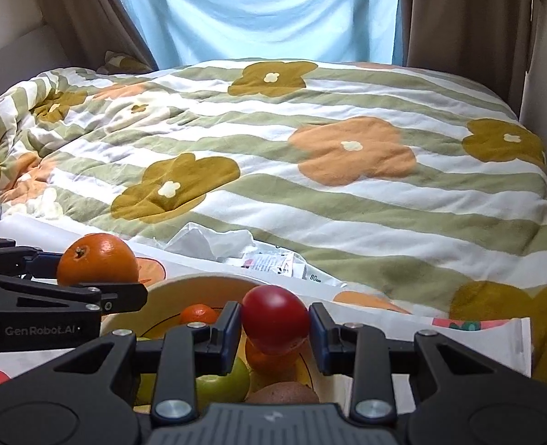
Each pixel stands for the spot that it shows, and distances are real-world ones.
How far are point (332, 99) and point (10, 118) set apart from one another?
1081 mm

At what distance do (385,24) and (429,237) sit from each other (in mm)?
1098

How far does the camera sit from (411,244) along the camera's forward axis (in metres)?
0.529

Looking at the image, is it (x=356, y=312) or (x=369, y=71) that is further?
(x=369, y=71)

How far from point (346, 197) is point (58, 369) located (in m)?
0.613

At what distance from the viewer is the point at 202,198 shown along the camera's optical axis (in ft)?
2.213

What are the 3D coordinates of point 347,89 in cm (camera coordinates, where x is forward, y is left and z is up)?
(93.4, -21.9, 39.2)

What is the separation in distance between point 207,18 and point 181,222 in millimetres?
1212

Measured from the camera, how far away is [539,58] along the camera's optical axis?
785 mm

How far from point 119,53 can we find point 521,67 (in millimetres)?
1863

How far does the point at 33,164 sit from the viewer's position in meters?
0.952

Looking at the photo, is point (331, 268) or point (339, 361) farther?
point (331, 268)

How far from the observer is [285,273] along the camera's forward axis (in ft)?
1.506

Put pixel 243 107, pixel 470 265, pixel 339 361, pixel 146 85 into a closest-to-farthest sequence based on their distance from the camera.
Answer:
pixel 339 361
pixel 470 265
pixel 243 107
pixel 146 85

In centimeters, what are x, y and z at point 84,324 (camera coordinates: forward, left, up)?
(13.1, 8.5, -4.5)

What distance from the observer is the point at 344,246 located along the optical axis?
0.559 metres

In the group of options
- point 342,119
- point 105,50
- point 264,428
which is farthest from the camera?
point 105,50

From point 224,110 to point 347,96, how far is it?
0.356 m

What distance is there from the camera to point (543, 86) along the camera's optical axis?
79.4 cm

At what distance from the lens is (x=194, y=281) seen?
272mm

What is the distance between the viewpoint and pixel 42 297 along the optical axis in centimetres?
12.7

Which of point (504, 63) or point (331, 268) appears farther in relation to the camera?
point (504, 63)

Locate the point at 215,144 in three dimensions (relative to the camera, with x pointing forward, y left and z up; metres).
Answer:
(0.815, 0.142, 0.191)
